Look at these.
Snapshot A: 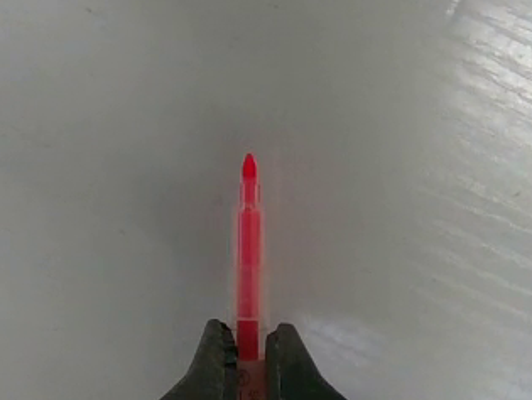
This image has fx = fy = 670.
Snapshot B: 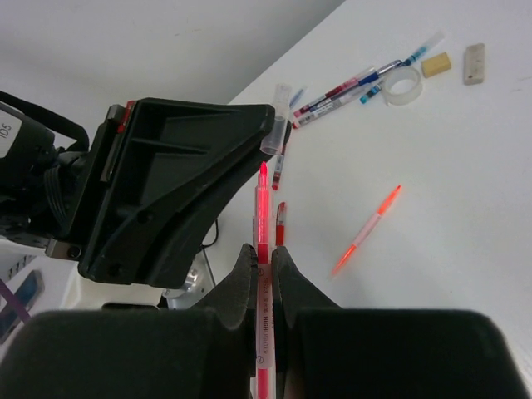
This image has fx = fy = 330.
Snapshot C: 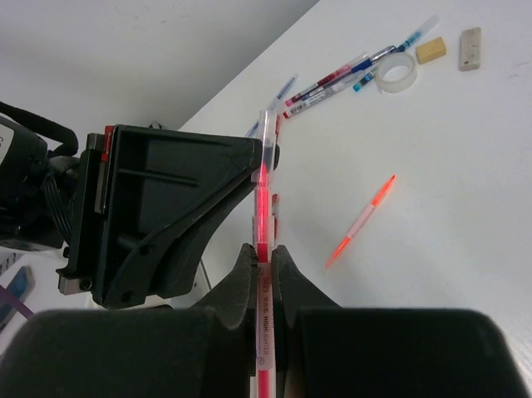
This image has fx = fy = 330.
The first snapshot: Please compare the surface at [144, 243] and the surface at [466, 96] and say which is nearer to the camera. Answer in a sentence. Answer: From the camera's viewpoint, the closer of the surface at [144, 243] and the surface at [466, 96] is the surface at [466, 96].
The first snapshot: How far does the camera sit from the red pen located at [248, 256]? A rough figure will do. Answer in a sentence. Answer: The depth of the red pen located at [248, 256] is 14 centimetres.
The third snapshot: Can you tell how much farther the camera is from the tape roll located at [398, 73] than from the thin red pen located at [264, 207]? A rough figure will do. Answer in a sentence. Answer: How much farther the tape roll located at [398, 73] is than the thin red pen located at [264, 207] from the camera: 30 centimetres.
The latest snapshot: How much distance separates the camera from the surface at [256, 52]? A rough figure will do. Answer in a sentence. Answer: The range from the camera to the surface at [256, 52] is 71 centimetres.
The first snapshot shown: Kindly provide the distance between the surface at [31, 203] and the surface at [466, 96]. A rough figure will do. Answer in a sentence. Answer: The distance from the surface at [31, 203] to the surface at [466, 96] is 11 centimetres.
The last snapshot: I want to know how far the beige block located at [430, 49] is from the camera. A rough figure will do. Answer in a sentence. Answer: In camera coordinates, the beige block located at [430, 49] has a depth of 42 centimetres.
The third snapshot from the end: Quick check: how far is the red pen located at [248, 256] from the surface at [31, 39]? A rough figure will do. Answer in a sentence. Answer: The actual distance between the red pen located at [248, 256] and the surface at [31, 39] is close to 8 centimetres.
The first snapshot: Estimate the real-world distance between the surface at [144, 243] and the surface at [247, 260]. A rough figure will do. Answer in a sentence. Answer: The 3D distance between the surface at [144, 243] and the surface at [247, 260] comes to 4 centimetres.
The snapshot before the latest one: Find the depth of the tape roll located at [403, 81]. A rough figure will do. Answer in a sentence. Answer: The picture puts the tape roll located at [403, 81] at a depth of 46 centimetres.
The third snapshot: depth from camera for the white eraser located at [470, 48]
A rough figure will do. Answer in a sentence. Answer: The camera is separated from the white eraser located at [470, 48] by 39 centimetres.
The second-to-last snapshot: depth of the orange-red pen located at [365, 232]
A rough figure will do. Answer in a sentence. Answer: The orange-red pen located at [365, 232] lies at roughly 40 centimetres from the camera.
